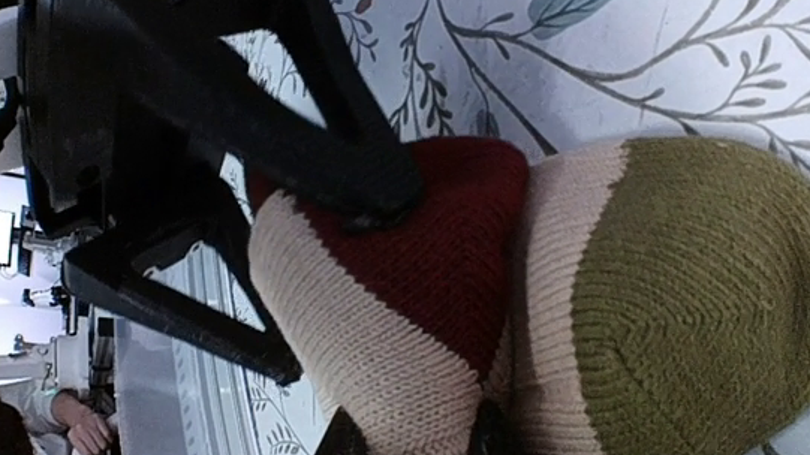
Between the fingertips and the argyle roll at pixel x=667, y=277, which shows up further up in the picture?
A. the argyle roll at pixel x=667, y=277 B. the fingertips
A. the argyle roll at pixel x=667, y=277
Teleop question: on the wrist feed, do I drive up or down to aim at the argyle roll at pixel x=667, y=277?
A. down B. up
B. up
